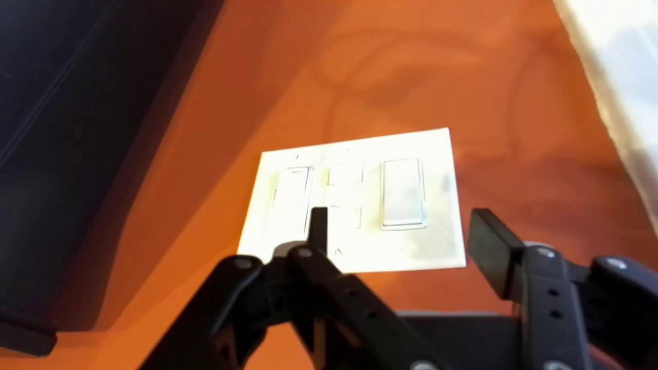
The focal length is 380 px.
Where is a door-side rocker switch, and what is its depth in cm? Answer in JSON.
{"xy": [403, 192], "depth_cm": 27.9}
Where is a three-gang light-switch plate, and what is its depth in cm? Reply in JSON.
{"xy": [370, 203], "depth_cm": 28.1}
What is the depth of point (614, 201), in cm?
23.8
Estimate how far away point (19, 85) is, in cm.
26.4
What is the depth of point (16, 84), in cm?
26.1
